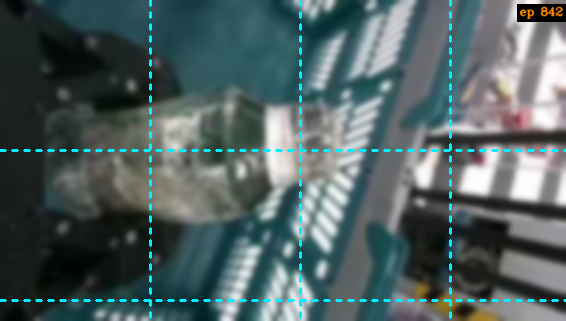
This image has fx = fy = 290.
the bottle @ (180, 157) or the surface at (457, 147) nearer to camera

bottle @ (180, 157)

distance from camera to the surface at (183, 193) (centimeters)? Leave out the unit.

13.9

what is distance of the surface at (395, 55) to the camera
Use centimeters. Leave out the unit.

27.0

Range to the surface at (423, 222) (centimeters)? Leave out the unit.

116.8

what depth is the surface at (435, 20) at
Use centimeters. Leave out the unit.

23.9

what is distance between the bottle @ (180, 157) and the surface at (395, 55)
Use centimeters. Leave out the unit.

22.5

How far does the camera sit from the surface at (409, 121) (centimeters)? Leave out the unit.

21.9

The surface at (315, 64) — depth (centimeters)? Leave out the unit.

41.2

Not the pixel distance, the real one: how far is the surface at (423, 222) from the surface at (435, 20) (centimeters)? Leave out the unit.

108.9

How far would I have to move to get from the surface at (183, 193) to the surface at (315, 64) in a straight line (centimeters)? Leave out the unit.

32.4

